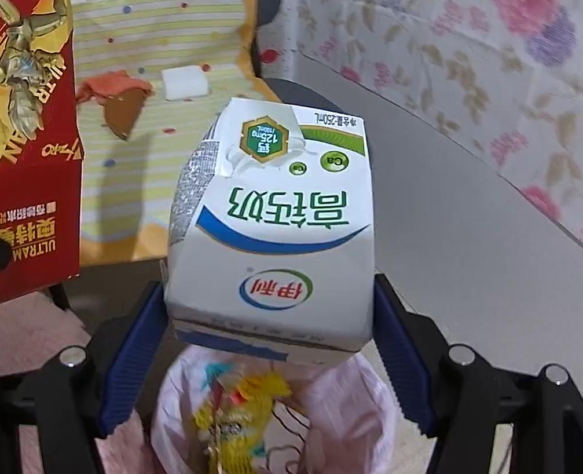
[request] Out of the spot at pixel (353, 246) and the spot at pixel (238, 473), which is closer in?
[reply] spot at pixel (353, 246)
[request] How far is the spot at pixel (429, 262) from me, looking through this camera in mm? Leave out the unit.
[reply] 713
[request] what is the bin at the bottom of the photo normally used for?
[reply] holding trash
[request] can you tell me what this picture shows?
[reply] a gripper holds an upside-down white carton with green chinese writing above a lined bin with some wrappers in it, with a red package on the left and a floral wall behind.
[request] What's the range from the camera to the point at (359, 473) in mm? Leave out the unit.
[reply] 330
[request] From where this photo was taken, how far away is the spot at pixel (123, 325) in mm? Leave out the unit.
[reply] 87
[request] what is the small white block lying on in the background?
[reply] a yellow striped cloth with flowers
